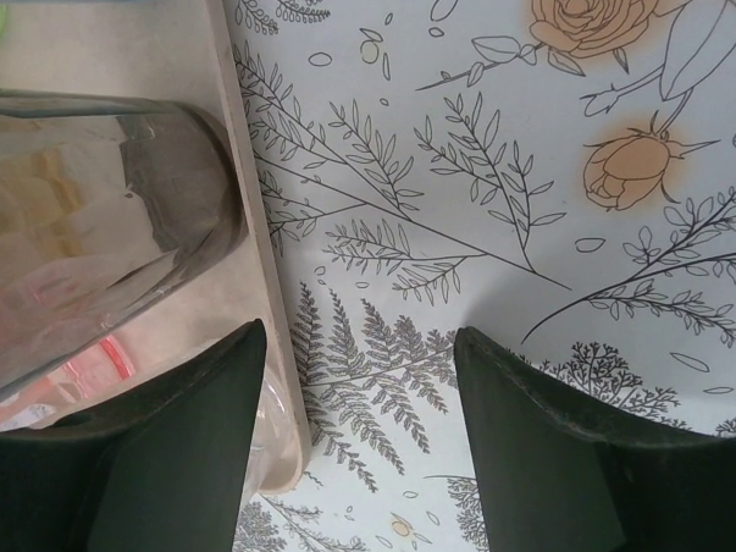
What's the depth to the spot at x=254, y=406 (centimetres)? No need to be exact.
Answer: approximately 13 centimetres
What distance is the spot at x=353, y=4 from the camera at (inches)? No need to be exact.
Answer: approximately 5 inches
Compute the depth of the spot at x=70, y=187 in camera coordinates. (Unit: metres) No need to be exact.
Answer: approximately 0.11 metres
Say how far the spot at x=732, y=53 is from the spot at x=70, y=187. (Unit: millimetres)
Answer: approximately 147 millimetres
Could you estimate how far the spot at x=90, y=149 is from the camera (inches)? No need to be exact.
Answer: approximately 5 inches
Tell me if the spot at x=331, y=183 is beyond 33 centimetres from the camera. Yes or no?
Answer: no
